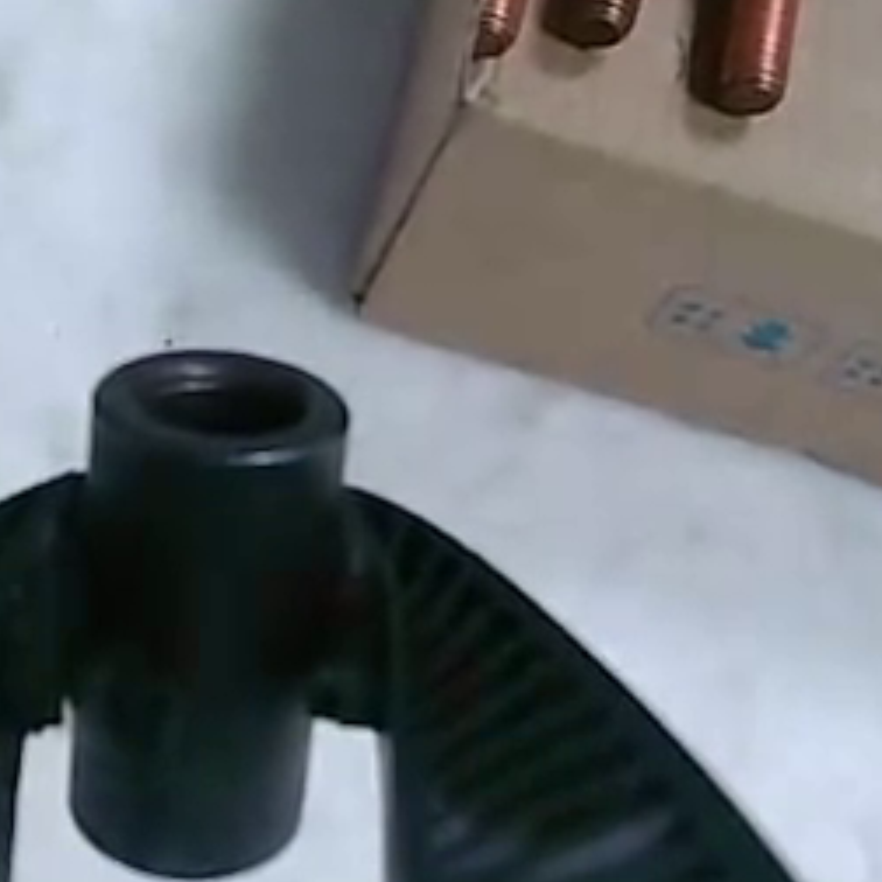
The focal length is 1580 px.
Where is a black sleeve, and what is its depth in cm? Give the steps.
Pixel: (211, 712)
Edges: (211, 877), (232, 353)
Span in the image = √((232 − 211)² + (877 − 353)²) = 524 px
True span ≈ 4.3 cm
Depth = focal length × true span ÷ span in the image = 1580 × 4.3 ÷ 524 = 13.0 cm
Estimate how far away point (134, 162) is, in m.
0.22
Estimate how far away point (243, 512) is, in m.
0.12
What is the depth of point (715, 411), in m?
0.21
